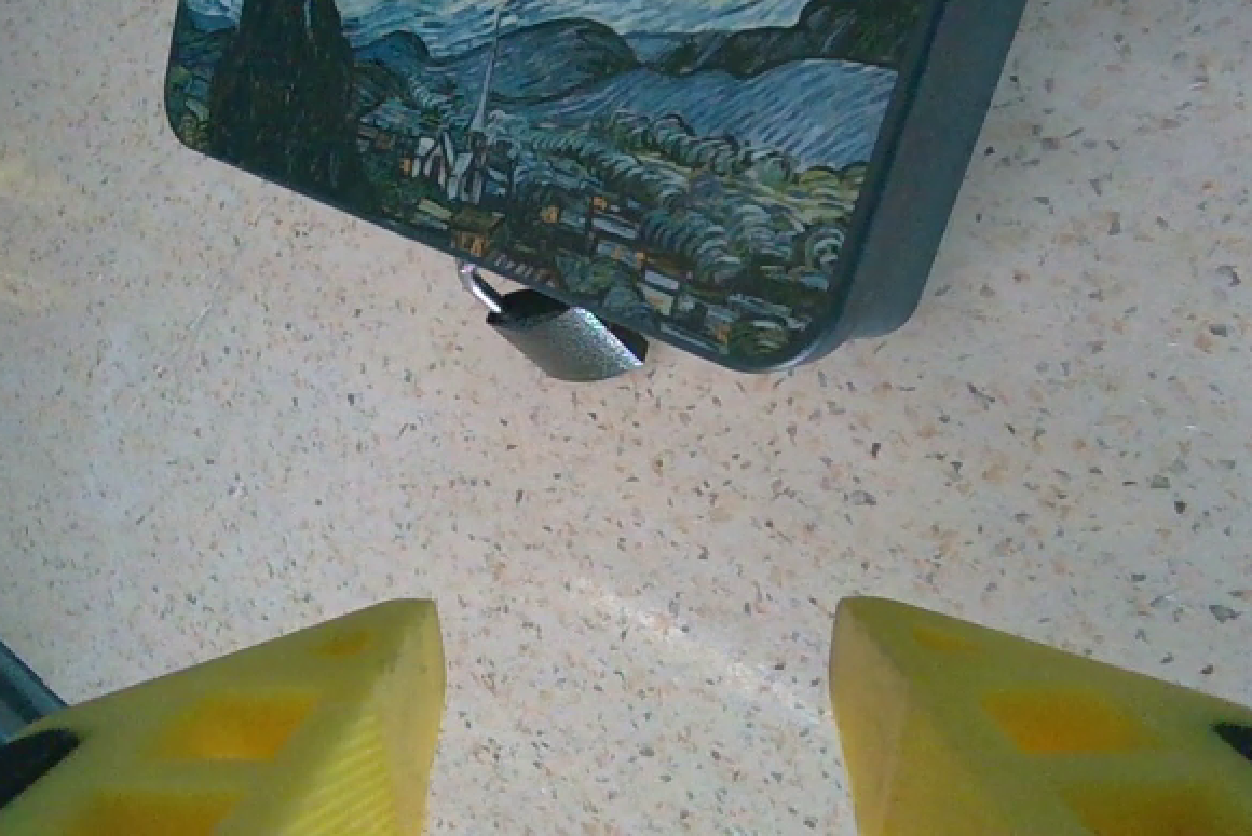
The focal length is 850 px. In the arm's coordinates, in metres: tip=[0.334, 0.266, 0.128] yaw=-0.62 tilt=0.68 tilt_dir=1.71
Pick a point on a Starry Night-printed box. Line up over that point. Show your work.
Starry Night-printed box: at (620, 37)
Going straight down, the gripper lands at: (880, 481)
Error right in the picture ≈ -0.023 m
Error up in the picture ≈ 0.083 m
Picture right, in the arm's axes = (cos(yaw), sin(yaw)) = (cos(-0.62), sin(-0.62)) = (0.814, -0.581)
Picture up, in the arm's axes = (-sin(yaw), cos(yaw)) = (0.581, 0.814)
Move = error right × picture right + error up × picture up = -0.023 × (0.814, -0.581) + 0.083 × (0.581, 0.814) = (0.030, 0.081) m
Target = tip + move = (0.334, 0.266) + (0.030, 0.081) = (0.364, 0.347) m
Distance to move = √(0.030² + 0.081²) = 0.086 m
Lined up already (within 0.02 m)? 0.086 ≥ 0.02, so no
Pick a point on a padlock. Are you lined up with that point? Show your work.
Padlock: at (562, 335)
Going straight down, the gripper lands at: (880, 481)
Error right in the picture ≈ -0.070 m
Error up in the picture ≈ 0.035 m
Picture right, in the arm's axes = (cos(yaw), sin(yaw)) = (cos(-0.62), sin(-0.62)) = (0.814, -0.581)
Picture up, in the arm's axes = (-sin(yaw), cos(yaw)) = (0.581, 0.814)
Move = error right × picture right + error up × picture up = -0.070 × (0.814, -0.581) + 0.035 × (0.581, 0.814) = (-0.037, 0.069) m
Target = tip + move = (0.334, 0.266) + (-0.037, 0.069) = (0.297, 0.335) m
Distance to move = √((-0.037)² + 0.069²) = 0.078 m
Lined up (within 0.02 m)? 0.078 ≥ 0.02, so no
